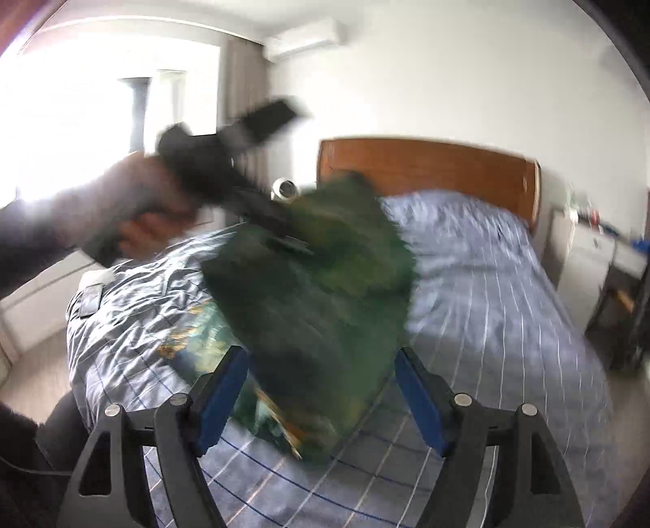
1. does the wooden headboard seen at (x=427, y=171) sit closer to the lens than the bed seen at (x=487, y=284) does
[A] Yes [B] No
B
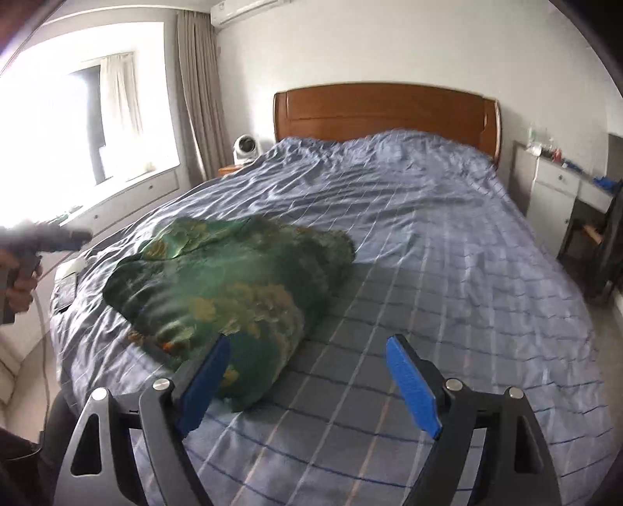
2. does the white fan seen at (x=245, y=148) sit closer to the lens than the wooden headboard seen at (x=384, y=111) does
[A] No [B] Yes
A
